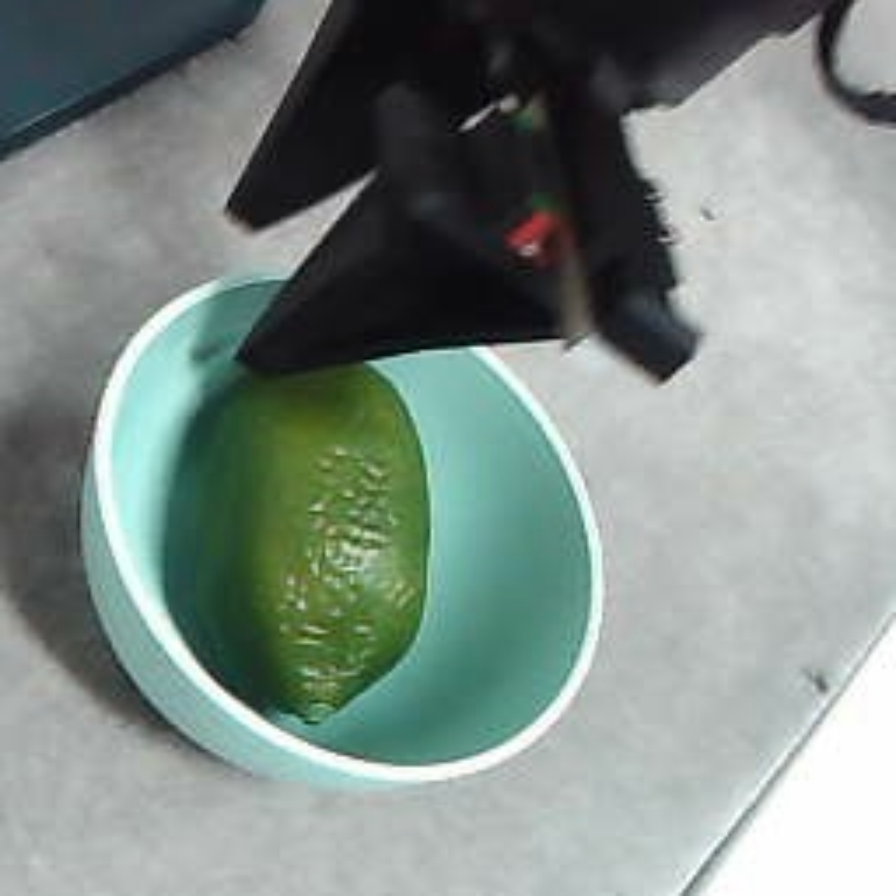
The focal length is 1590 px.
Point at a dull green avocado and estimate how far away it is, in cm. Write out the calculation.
Position in the image: (309, 540)
Opposite edges: (311, 376), (311, 722)
Size in pixels = 722 - 376 = 346 px
Real size ≈ 7.9 cm
Distance from the camera = focal length × real size / size in pixels = 1590 × 7.9 / 346 = 36.3 cm
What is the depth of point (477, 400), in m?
0.375
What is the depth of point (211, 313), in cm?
34.8
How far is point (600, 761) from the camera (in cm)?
41.1
